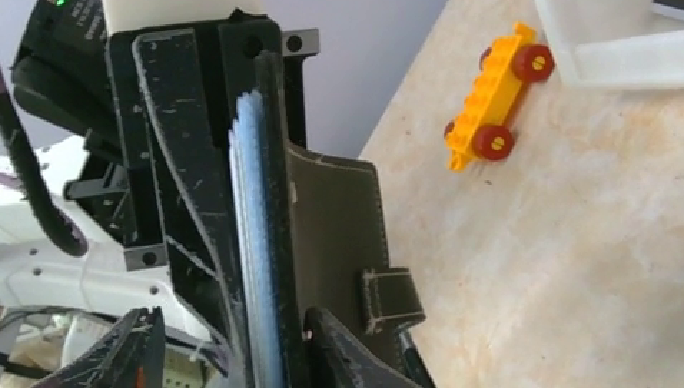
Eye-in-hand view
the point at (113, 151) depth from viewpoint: 32.3 cm.
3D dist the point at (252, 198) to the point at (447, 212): 42.6 cm.
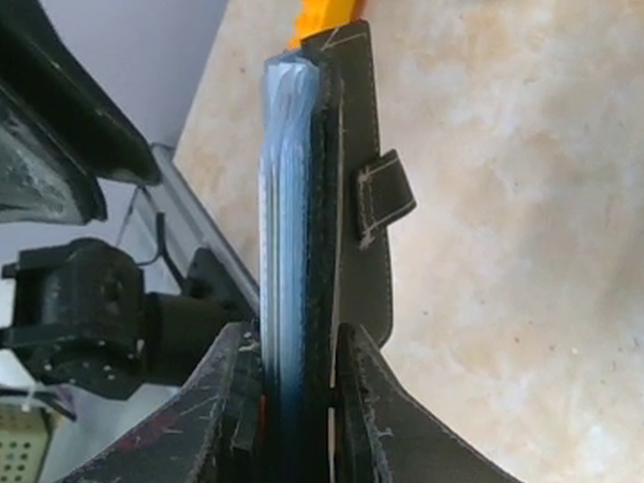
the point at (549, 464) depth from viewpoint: 30.9 cm.
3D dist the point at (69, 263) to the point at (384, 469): 42.4 cm.
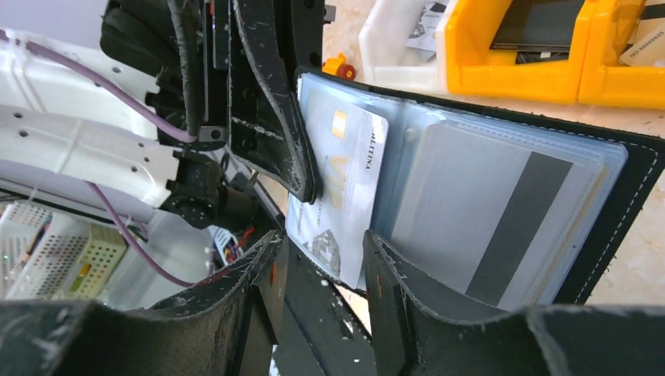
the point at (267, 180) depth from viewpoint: 56.2 cm.
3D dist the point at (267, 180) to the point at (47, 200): 45.1 cm.
